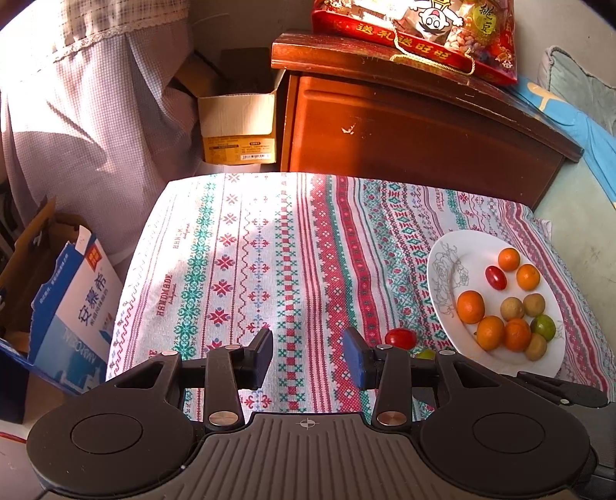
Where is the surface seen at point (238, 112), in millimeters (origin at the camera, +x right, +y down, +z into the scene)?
(-111, -242, 398)

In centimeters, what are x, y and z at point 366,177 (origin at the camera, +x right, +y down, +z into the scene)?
(7.5, -11.6, 36.0)

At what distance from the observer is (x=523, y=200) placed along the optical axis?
38.6 centimetres

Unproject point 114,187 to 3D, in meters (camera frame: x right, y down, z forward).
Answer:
(-0.312, -0.126, 0.371)

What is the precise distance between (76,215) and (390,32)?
0.60 meters

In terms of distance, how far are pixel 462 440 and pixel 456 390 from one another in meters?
0.02

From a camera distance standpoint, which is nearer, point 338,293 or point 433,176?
point 338,293

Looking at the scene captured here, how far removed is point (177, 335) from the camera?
7.88 inches

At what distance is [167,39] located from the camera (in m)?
0.29

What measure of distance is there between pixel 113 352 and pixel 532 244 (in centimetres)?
52.9

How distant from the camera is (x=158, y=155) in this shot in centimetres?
39.2

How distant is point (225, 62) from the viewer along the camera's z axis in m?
0.55

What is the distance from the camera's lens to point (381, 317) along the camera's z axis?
0.780ft

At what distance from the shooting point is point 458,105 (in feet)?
0.86

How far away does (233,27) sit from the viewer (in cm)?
48.0

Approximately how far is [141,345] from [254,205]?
0.18 m

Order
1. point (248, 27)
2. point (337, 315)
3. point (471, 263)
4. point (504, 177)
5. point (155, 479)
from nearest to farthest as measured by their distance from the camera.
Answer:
point (155, 479) < point (337, 315) < point (471, 263) < point (504, 177) < point (248, 27)

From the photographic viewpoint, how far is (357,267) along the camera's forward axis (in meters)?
0.27

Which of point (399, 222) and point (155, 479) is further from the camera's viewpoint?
point (399, 222)

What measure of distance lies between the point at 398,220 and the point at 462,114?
0.16 m

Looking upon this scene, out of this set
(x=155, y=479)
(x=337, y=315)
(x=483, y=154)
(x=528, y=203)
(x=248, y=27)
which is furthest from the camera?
(x=248, y=27)

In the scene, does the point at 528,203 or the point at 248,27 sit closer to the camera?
the point at 528,203

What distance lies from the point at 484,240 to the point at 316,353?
254mm
